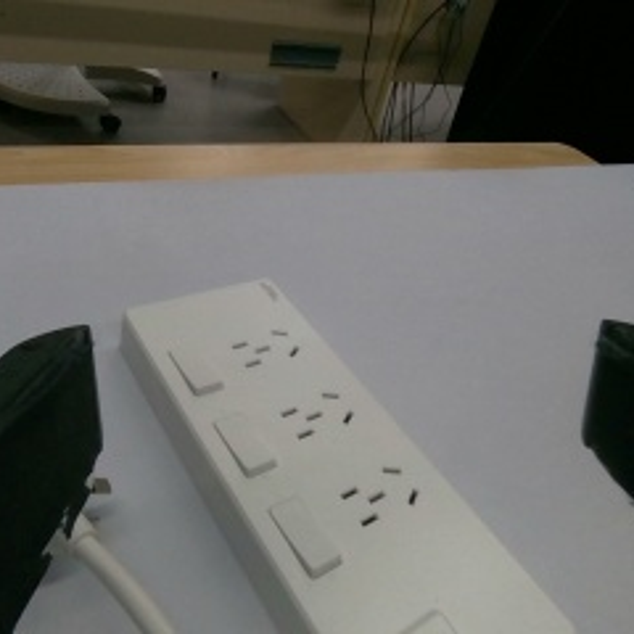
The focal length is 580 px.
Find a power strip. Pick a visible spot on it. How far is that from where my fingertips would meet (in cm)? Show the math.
Where the fingertips would meet: pixel (329, 355), depth ≈ 11.4 cm
Power strip: pixel (315, 463), depth ≈ 23.2 cm
Ahead = object depth − fingertip depth = 23.2 − 11.4 = 11.8 cm
Right of the fingertips ≈ 0.5 cm
Down from the fingertips ≈ 5.2 cm
Distance = √(ahead² + right² + down²) = √(11.8² + 0.5² + 5.2²) = 12.9 cm
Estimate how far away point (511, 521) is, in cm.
25.9
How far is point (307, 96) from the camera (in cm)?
200.6
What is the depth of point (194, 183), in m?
0.43
